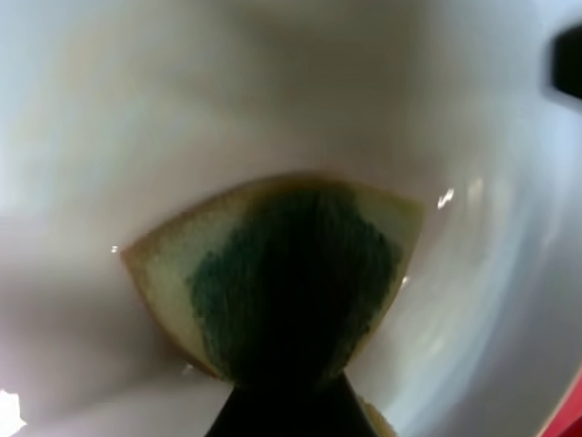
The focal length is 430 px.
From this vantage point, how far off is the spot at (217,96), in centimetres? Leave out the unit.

7.8

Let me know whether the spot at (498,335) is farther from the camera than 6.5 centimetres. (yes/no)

Yes

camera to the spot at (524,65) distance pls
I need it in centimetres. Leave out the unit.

10.5

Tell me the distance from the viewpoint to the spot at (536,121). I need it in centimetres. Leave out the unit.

11.5

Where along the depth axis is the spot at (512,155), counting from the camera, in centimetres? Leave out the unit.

11.3

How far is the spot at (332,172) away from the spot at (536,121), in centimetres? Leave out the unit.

6.5

